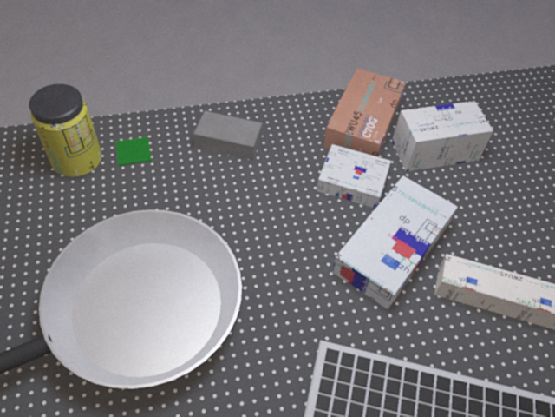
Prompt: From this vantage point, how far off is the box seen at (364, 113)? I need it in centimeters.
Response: 87.2 cm

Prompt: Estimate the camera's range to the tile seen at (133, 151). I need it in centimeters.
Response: 86.1 cm

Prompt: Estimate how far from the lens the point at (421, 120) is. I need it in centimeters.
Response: 83.5 cm

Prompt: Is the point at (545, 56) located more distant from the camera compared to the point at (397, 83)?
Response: Yes

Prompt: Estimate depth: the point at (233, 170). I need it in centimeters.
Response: 85.1 cm

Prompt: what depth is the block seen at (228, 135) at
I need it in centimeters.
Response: 84.6 cm

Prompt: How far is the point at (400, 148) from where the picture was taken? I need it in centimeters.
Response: 87.1 cm

